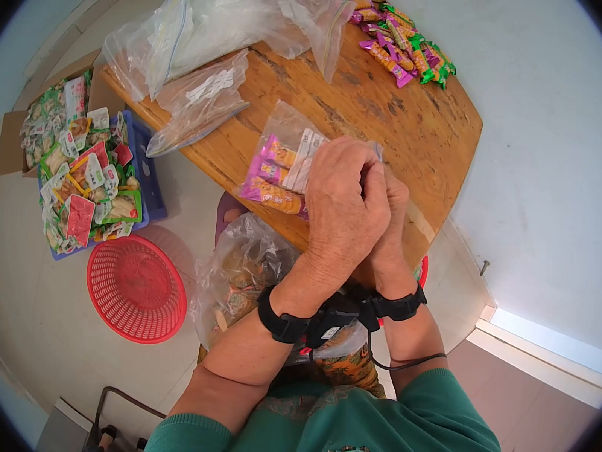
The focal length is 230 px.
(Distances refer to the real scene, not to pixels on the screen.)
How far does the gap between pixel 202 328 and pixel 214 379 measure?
0.341ft

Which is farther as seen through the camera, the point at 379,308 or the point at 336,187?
the point at 379,308

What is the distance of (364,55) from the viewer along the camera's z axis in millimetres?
278

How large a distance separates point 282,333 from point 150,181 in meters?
0.621

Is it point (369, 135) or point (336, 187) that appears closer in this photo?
point (336, 187)

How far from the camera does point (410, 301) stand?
25.3cm

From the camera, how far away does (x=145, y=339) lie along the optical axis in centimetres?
56.7

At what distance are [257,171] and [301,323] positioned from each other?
0.164m

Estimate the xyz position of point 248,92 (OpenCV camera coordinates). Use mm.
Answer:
(-64, -163, 244)

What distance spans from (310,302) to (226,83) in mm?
237

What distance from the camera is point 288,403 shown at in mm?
230

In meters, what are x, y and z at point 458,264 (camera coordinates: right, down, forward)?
(0.860, 0.215, 1.042)

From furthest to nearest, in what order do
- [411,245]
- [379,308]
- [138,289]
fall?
[138,289], [411,245], [379,308]

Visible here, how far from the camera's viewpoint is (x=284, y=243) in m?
0.297

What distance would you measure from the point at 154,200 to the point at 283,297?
0.591m

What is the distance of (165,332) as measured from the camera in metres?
0.595

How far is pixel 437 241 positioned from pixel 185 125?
1.120 meters

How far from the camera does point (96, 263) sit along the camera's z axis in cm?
52.1

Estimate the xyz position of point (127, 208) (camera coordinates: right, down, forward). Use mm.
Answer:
(-423, -39, 447)

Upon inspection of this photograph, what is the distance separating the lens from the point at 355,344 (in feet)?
1.006

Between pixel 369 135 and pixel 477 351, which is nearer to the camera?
pixel 369 135

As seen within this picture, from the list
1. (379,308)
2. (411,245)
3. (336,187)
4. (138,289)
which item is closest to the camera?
(336,187)

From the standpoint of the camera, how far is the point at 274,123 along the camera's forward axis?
251 millimetres
